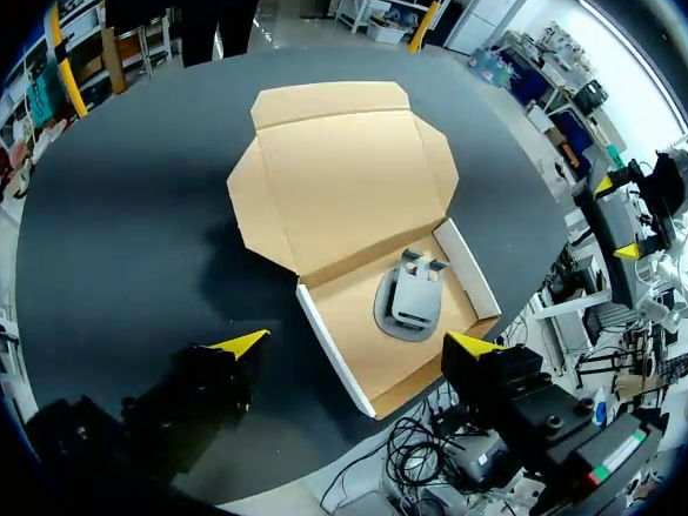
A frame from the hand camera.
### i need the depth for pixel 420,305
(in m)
0.253

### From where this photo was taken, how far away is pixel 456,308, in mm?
285

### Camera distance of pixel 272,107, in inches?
7.9

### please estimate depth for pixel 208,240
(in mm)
244

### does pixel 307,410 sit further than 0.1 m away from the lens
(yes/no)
Yes.

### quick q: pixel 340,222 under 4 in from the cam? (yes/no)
No.

